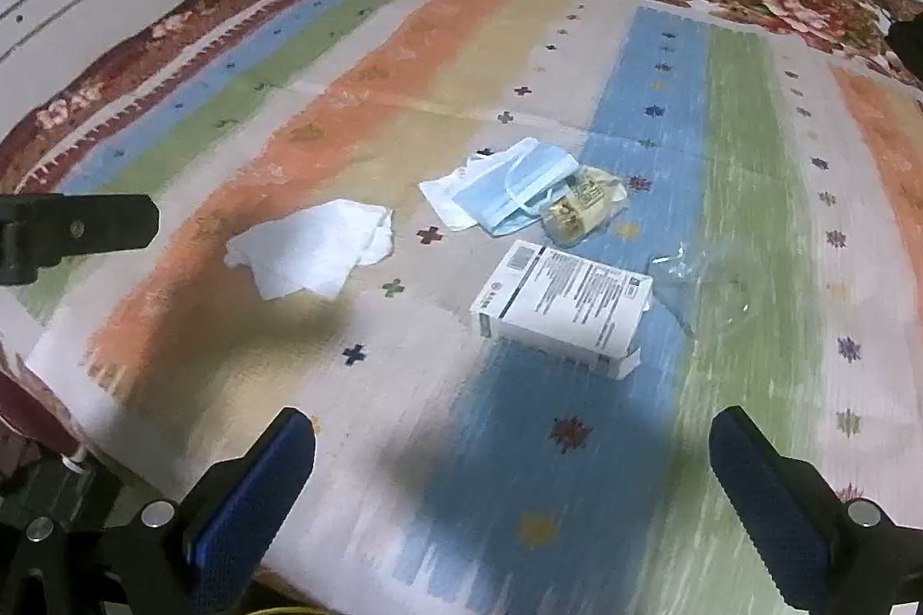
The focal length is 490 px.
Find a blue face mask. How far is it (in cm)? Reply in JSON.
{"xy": [504, 199], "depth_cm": 36.8}
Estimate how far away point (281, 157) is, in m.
0.44
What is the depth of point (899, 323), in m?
0.31
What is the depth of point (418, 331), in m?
0.31
